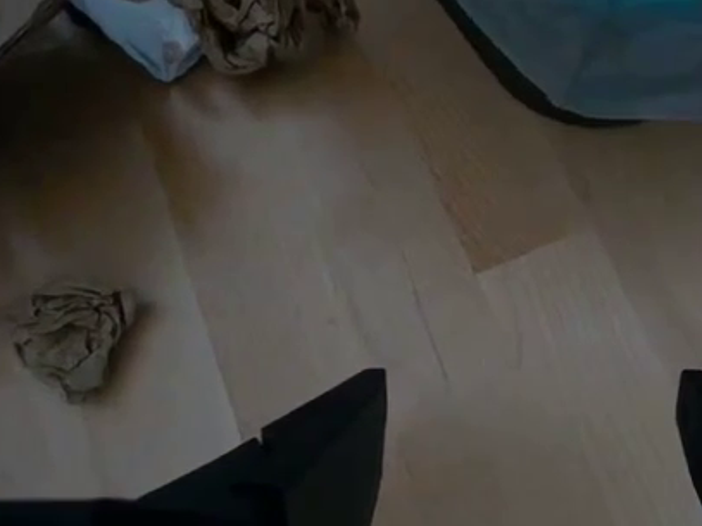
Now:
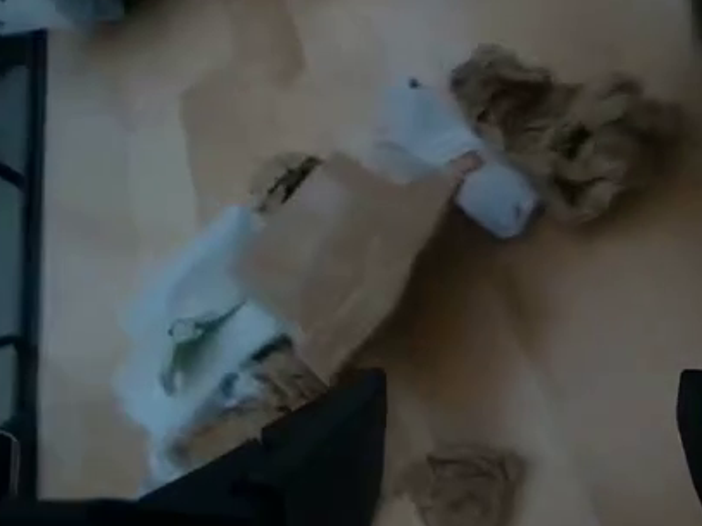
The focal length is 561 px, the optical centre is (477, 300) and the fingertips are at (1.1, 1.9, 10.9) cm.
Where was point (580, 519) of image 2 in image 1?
[203, 372]
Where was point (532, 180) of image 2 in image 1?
[189, 19]
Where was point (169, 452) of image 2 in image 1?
out of view
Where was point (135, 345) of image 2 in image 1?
out of view
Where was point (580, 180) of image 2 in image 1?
[236, 26]
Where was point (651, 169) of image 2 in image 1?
[323, 47]
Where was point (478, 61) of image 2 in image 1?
out of view
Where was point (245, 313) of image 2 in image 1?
out of view
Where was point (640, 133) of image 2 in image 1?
out of view
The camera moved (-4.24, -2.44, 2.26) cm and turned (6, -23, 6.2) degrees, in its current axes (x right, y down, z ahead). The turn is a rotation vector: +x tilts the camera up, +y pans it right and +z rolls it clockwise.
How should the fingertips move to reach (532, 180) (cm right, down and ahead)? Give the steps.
In image 1: (189, 19)
Lens distortion: small
Corrected for the turn = (189, 19) rotated by (-6, 23, -6.2) degrees = (421, 132)
Shift in x = 421 - 532 = -111 px
Pixels from centre = 421 - 477 = -56 px
Depth = (focal length * move right - pixels from centre * move ahead) / shift = (561 * (-4.24) - (-56) * 2.26) / (-111) = (-2378.64 - (-126.56)) / (-111) = -2252.08 / (-111) = 20.3 cm
Right of the camera = (x - centre x) * depth / focal length = (532 - 477) * 20.3 / 561 = 2.0 cm
Down from the camera = (y - centre y) * depth / focal length = (180 - 300) * 20.3 / 561 = -4.3 cm
Offset = (right, down, depth) - fingertips = (2.0, -4.3, 20.3) - (1.1, 1.9, 10.9) = (0.9, -6.2, 9.4) cm
Would closing now pinch that exact spot? no
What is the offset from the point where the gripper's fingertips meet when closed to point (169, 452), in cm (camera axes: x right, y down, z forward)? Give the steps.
In image 1: out of view, so can't triangulate
Estimated depth ~ 21.8 cm
Right of the camera ~ -12.1 cm
Down from the camera ~ 6.0 cm
Offset = (right, down, depth) - fingertips = (-12.1, 6.0, 21.8) - (1.1, 1.9, 10.9) = (-13.2, 4.1, 10.9) cm
Would closing now pinch that exact spot? no
